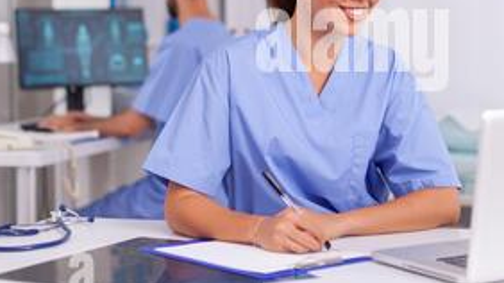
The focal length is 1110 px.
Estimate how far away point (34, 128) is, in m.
3.75
